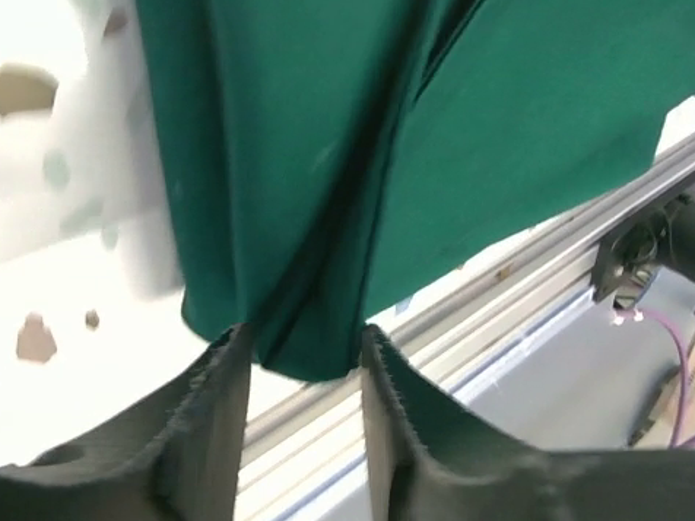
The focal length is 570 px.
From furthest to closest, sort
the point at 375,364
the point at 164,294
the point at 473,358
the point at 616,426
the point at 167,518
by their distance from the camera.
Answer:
the point at 616,426 → the point at 473,358 → the point at 164,294 → the point at 375,364 → the point at 167,518

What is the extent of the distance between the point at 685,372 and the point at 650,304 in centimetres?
34.0

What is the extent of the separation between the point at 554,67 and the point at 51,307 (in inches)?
6.84

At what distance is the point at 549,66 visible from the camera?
173 mm

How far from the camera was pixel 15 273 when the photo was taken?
0.165m

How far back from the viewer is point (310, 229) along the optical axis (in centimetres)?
14.3

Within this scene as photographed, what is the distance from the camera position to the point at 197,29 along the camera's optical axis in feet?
0.439

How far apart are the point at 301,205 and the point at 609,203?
14.23 inches

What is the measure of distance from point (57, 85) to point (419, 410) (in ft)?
0.414

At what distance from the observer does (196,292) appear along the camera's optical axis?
17.5cm

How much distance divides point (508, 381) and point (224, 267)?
34.7 centimetres

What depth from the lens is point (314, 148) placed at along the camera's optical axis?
13.1cm

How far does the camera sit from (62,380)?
19.3 centimetres

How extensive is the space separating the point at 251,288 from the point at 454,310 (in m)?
0.226

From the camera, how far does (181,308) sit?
0.194 meters

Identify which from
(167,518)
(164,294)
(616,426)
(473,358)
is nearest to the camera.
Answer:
(167,518)

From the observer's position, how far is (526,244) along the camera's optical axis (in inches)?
14.70

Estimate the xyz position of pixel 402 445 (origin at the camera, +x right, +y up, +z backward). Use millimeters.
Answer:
(7, -24, -76)

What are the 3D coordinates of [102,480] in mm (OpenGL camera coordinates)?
(-23, -20, -53)

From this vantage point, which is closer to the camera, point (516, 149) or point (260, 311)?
point (260, 311)

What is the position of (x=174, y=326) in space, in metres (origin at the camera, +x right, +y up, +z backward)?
(-0.065, -0.025, -0.214)

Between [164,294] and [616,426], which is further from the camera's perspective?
[616,426]

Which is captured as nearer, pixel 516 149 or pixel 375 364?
pixel 375 364
